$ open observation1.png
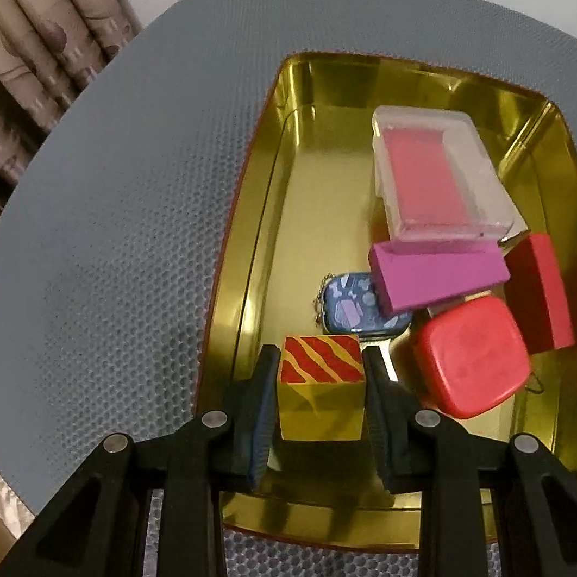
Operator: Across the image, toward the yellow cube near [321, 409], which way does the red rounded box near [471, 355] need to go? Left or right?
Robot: left
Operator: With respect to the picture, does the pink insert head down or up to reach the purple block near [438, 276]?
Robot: down
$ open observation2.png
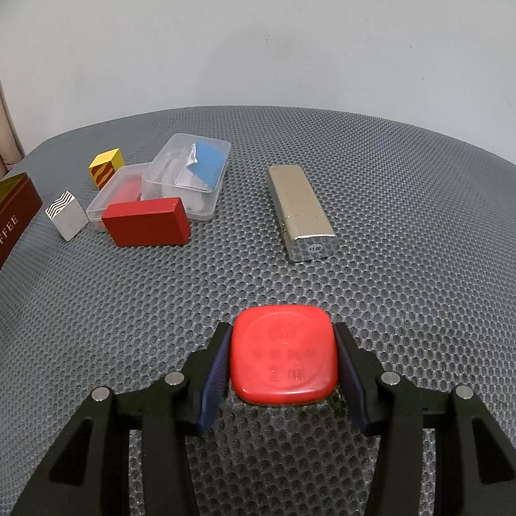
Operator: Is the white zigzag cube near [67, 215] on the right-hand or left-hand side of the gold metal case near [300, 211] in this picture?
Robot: left
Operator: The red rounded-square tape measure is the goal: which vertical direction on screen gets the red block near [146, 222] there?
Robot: down
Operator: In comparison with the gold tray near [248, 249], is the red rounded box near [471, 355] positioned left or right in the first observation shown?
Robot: right
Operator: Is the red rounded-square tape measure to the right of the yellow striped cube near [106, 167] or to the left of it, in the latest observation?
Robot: right
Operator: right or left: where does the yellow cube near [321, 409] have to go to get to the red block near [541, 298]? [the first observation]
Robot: right
